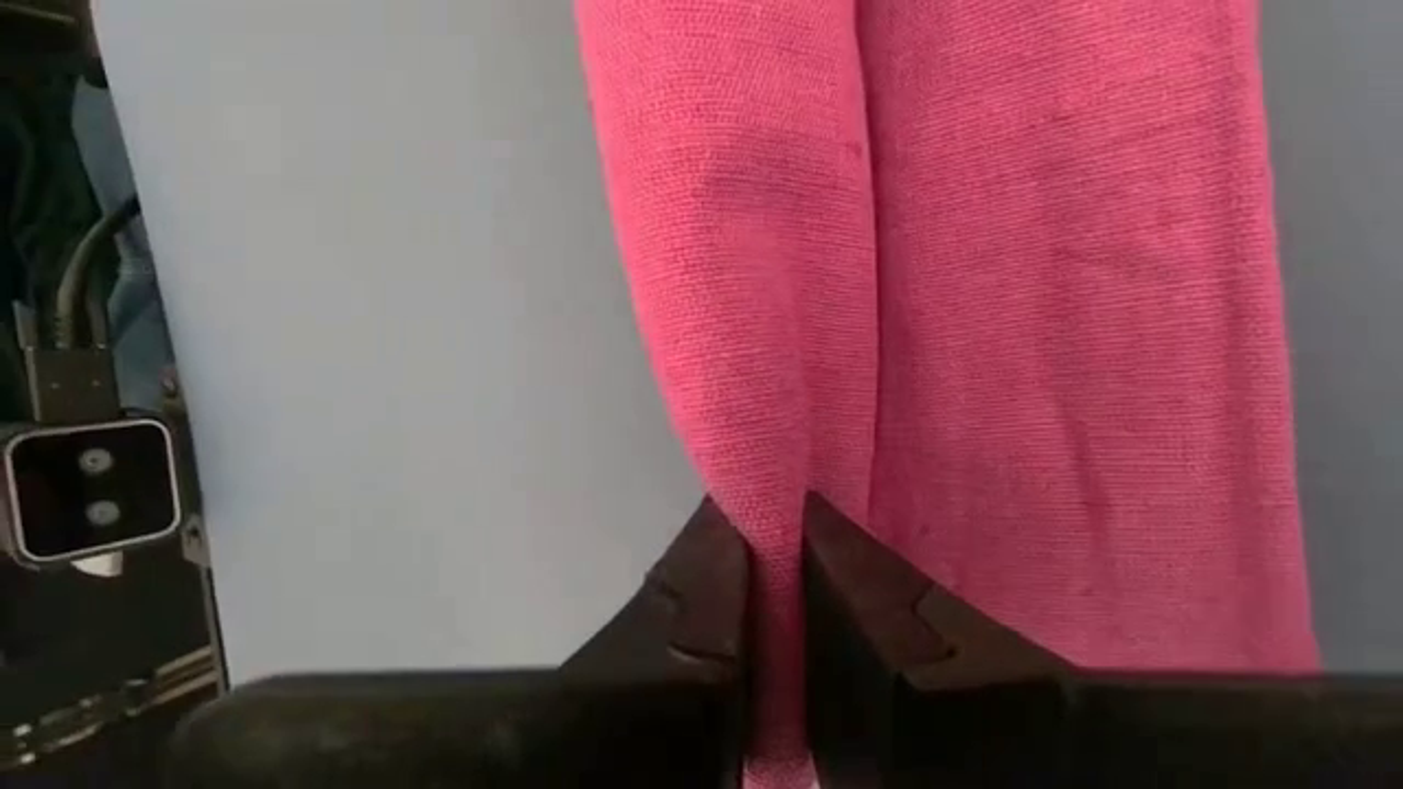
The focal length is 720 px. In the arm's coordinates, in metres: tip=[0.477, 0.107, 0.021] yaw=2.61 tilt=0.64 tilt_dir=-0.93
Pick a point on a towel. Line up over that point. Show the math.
Towel: pixel (772, 516)
Spot straight below the gripper: (837, 487)
Gap right in the picture ≈ 0.009 m, after correcting for the viewing angle (in raw pixels, the point is left of the landing spot)
Gap up in the picture ≈ 0.005 m, after correcting for the viewing angle (in raw pixels, the point is below the landing spot)
Picture right, in the arm's axes = (cos(yaw), sin(yaw)) = (cos(2.61), sin(2.61)) = (-0.862, 0.507)
Picture up, in the arm's axes = (-sin(yaw), cos(yaw)) = (-0.507, -0.862)
Move = gap right × picture right + gap up × picture up = 0.009 × (-0.862, 0.507) + 0.005 × (-0.507, -0.862) = (-0.010, 0.000) m
Target = tip + move = (0.477, 0.107) + (-0.010, 0.000) = (0.467, 0.107) m
Distance to move = √((-0.010)² + 0.000²) = 0.010 m
Lined up to begin with (within 0.02 m)? 0.010 < 0.02, so yes
